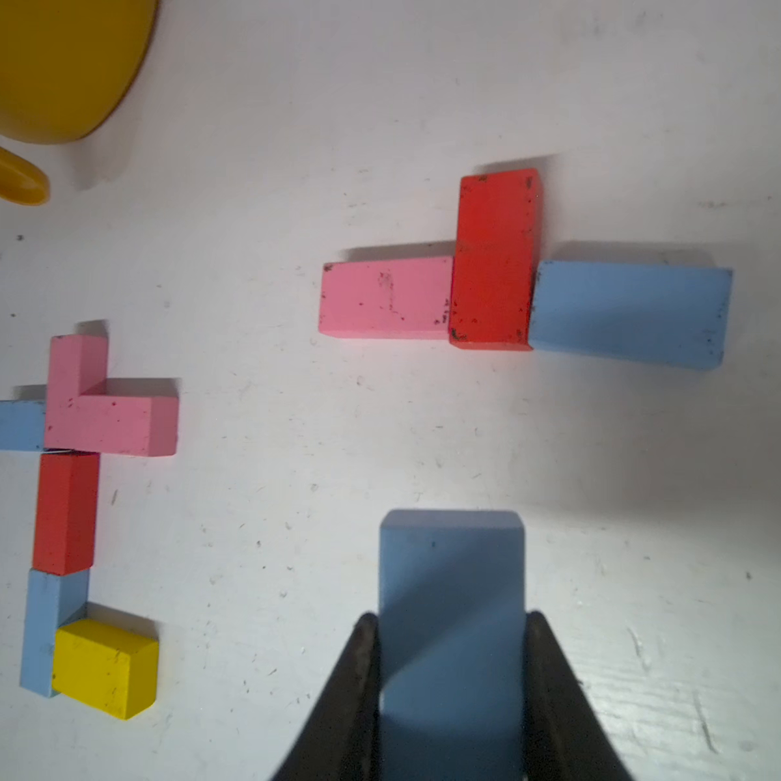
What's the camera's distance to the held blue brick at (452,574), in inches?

3.3 in.

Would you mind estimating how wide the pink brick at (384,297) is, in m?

0.029 m.

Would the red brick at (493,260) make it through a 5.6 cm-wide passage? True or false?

True.

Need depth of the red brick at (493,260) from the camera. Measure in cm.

15.9 cm.

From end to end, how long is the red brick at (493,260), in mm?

61 mm.

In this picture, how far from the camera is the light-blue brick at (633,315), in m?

0.142 m.

